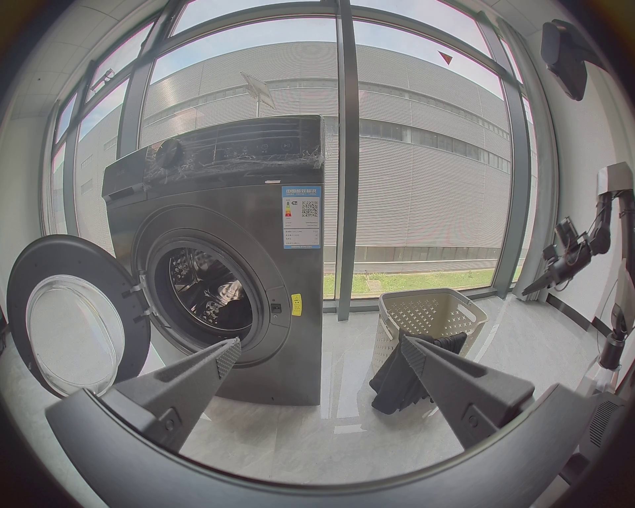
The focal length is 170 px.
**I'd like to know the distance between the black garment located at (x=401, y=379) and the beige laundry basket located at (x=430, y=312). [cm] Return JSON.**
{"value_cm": 38.1}

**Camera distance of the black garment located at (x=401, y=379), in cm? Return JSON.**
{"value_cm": 40.6}

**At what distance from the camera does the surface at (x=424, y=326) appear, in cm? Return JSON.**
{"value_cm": 68.0}

